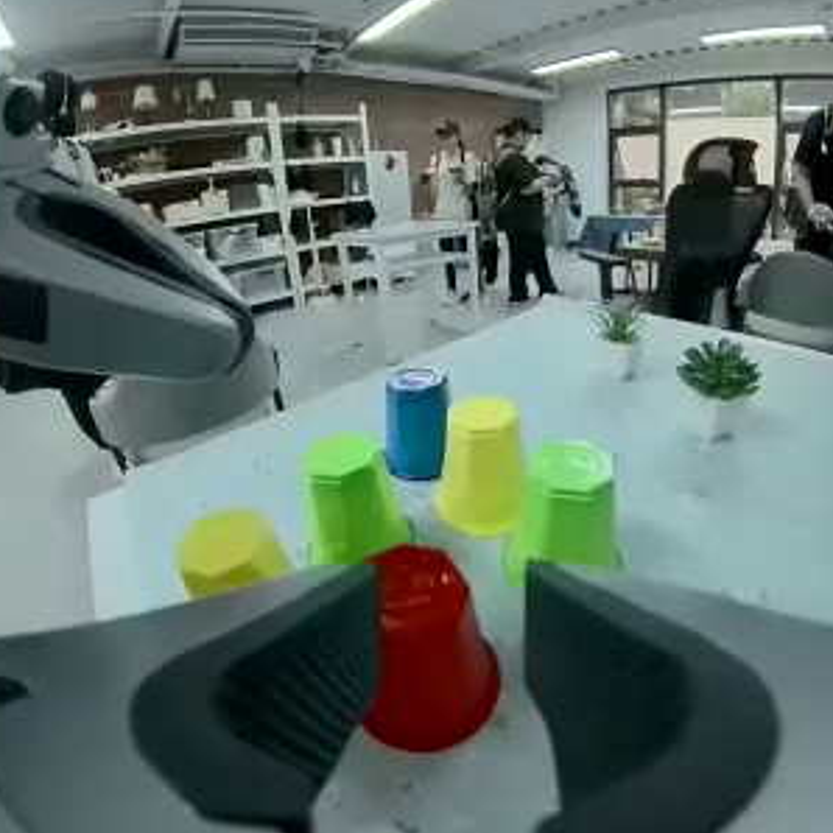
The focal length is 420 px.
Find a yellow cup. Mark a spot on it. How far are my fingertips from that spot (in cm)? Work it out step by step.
Where the fingertips would meet: at (425, 554), depth ≈ 10.7 cm
Yellow cup: at (487, 471), depth ≈ 26.0 cm
Forward = object depth - fingertip depth = 26.0 - 10.7 = 15.3 cm
Right of the fingertips ≈ 3.0 cm
Down from the fingertips ≈ 1.9 cm
Straight-line distance = sqrt(forward^2 + right^2 + down^2) = sqrt(15.3^2 + 3.0^2 + 1.9^2) = 15.7 cm
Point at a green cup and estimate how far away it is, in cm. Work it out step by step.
Pixel: (568, 510)
Edges: (523, 513), (612, 507)
Apparent size = sqrt((612 - 523)^2 + (513 - 507)^2) = 89 px
True size ≈ 4.6 cm
Depth = focal length * true size / apparent size = 420 * 4.6 / 89 = 21.7 cm
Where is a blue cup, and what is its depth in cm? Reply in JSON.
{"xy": [417, 389], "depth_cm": 31.1}
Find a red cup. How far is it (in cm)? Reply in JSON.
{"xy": [437, 663], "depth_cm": 13.6}
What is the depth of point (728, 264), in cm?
129.2
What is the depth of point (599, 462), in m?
0.210
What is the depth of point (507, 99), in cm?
537.3
